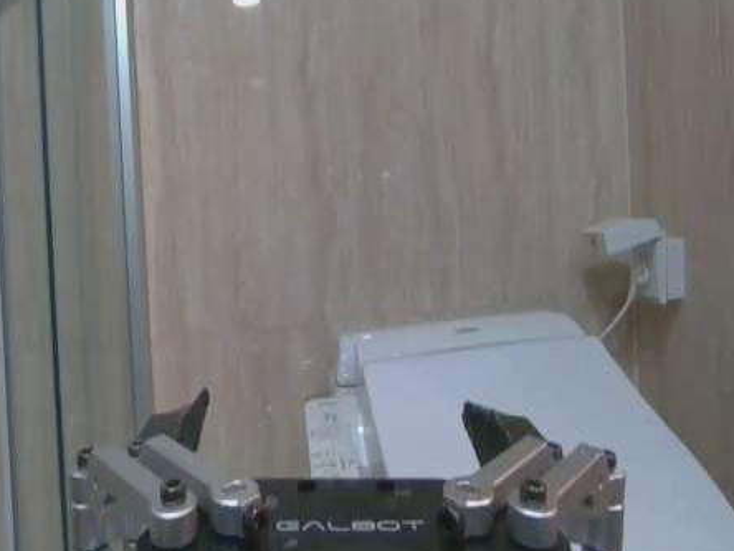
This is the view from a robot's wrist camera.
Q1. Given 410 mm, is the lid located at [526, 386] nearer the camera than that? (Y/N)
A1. N

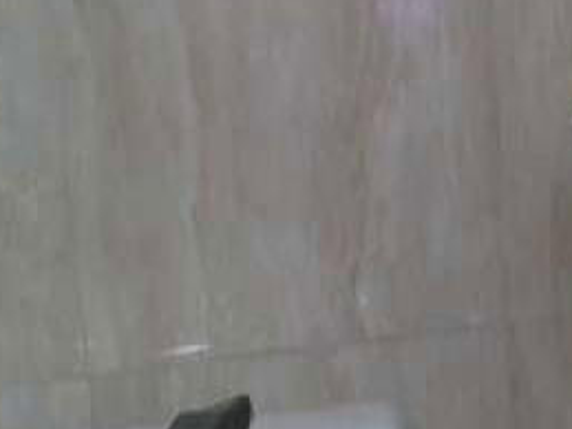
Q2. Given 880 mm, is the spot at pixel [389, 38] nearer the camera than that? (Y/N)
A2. Y

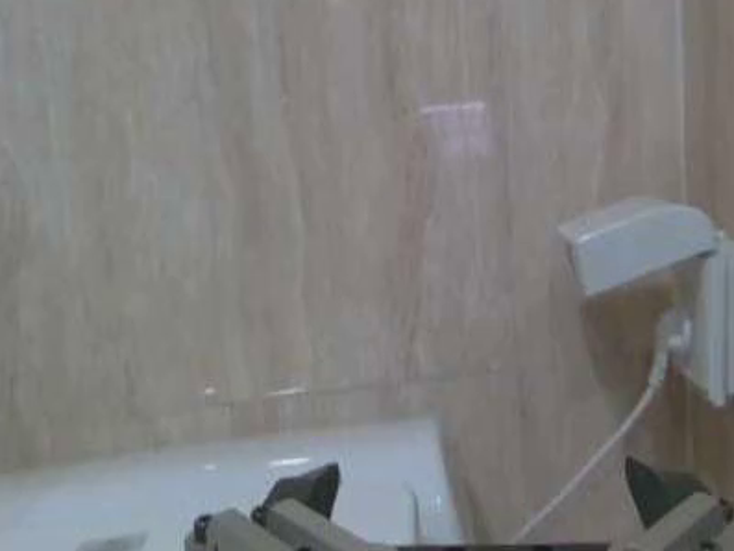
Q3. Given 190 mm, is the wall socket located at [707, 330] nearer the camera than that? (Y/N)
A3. N

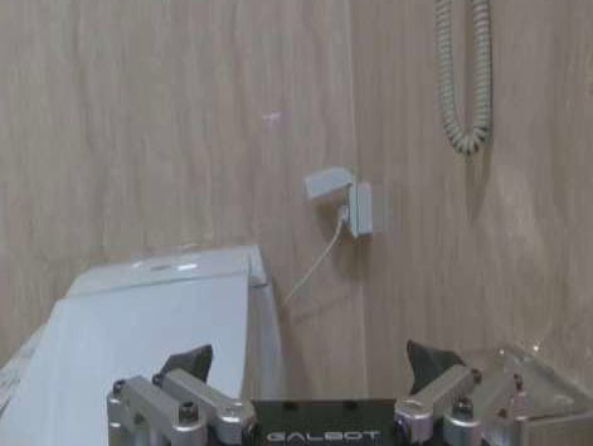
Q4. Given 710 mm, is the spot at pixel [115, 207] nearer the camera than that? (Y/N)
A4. N

